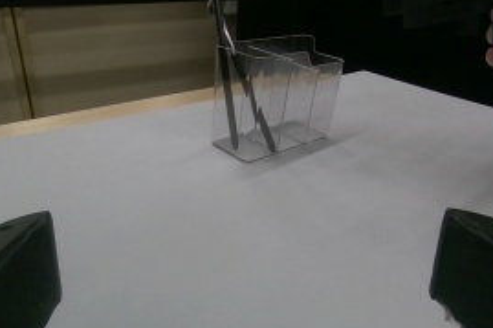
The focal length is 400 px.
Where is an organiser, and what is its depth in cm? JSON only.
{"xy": [277, 85], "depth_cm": 35.7}
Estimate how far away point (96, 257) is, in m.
0.260
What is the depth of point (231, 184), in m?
0.350
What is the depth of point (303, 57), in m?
0.423
